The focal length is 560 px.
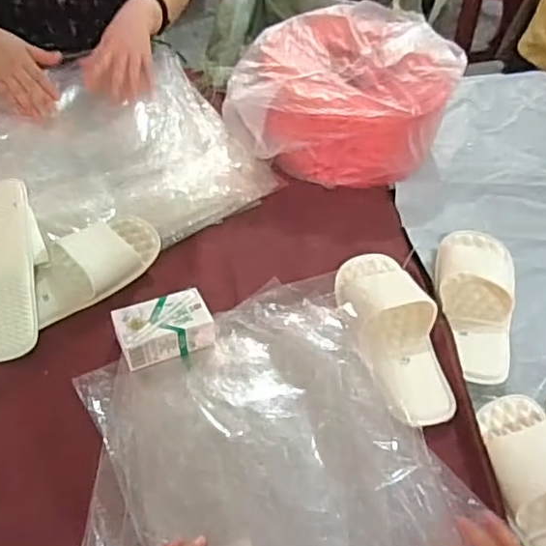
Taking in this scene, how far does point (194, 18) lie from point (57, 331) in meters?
1.957

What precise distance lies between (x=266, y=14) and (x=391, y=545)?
122.7 centimetres

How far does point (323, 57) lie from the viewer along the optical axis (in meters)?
0.886

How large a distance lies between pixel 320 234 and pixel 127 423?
0.389m

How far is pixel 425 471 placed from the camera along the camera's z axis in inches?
21.97

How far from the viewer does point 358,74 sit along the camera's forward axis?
2.780ft

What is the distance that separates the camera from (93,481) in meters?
0.539

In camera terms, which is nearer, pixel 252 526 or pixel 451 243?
pixel 252 526

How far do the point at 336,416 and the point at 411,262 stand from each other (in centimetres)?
26.7

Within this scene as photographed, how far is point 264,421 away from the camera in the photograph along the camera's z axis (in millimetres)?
590

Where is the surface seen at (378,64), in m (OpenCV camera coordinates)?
(0.142, -0.278, 0.848)

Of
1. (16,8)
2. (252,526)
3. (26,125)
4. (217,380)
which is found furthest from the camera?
(16,8)

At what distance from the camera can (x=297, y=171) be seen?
0.875 meters

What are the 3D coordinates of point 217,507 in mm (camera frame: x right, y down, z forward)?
(-55, 236, 533)

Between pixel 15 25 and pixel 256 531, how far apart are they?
3.088ft

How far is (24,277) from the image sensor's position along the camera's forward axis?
2.201 ft

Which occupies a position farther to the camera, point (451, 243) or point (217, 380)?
point (451, 243)

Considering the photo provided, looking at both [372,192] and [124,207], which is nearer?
[124,207]

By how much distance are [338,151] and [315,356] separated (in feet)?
1.078

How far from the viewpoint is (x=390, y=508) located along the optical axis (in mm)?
539

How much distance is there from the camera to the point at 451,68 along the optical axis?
860 millimetres

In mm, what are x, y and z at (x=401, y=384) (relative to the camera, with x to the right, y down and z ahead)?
(142, 125, 624)

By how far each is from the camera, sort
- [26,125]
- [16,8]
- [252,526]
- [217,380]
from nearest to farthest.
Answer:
[252,526], [217,380], [26,125], [16,8]
